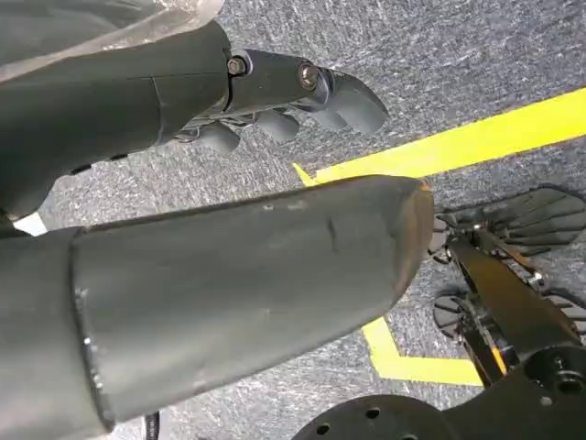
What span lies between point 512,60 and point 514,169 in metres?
0.133

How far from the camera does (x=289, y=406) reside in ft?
3.055

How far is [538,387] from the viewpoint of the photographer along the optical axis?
0.249m

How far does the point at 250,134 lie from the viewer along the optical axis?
0.704 meters

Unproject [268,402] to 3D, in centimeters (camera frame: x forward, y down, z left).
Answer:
(96.2, 45.1, 6.0)

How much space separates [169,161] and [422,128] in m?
0.518

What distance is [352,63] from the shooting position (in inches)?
22.14

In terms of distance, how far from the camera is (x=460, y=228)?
55.8 centimetres

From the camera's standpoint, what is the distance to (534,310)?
0.324 m

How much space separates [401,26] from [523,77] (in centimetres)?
16.1

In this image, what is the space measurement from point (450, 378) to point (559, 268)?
28.6 cm

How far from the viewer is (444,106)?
0.525 metres

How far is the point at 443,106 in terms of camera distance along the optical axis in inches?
20.68

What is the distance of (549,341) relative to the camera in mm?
283

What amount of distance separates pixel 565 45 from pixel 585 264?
27.1 centimetres

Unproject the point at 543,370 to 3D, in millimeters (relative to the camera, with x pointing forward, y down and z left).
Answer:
(266, 103, -171)

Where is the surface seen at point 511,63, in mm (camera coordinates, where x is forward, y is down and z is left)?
(468, -185, -258)

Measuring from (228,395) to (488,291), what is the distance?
84.1 cm
